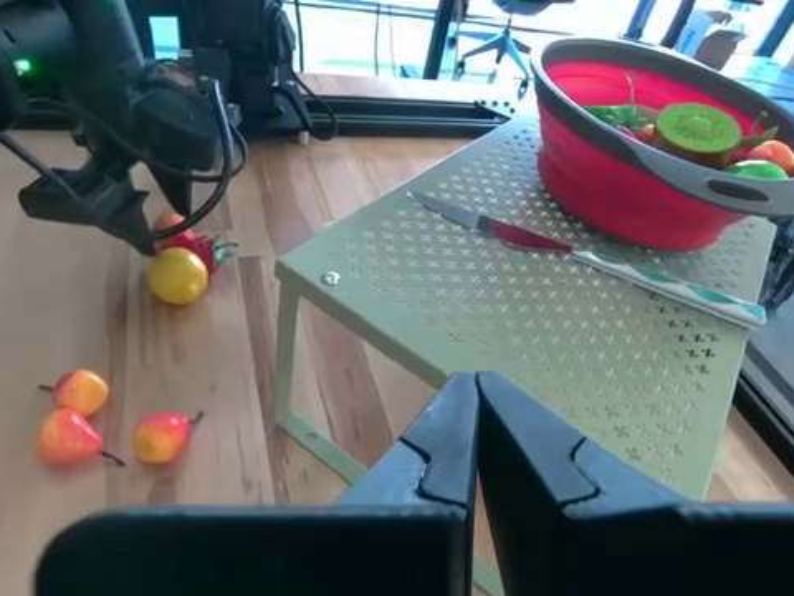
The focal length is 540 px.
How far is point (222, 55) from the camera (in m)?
0.597
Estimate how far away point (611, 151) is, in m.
0.293
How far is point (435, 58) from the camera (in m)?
2.641
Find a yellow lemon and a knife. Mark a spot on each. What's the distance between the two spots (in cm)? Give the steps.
Yellow lemon: pixel (176, 270), depth ≈ 41.3 cm
Knife: pixel (745, 313), depth ≈ 32.2 cm
Offset in the image plane ≈ 38.9 cm
Depth offset = 41.3 - 32.2 = 9.1 cm
Distance = √(offset in the image plane² + depth offset²) = √(38.9² + 9.1²) = 40.0 cm
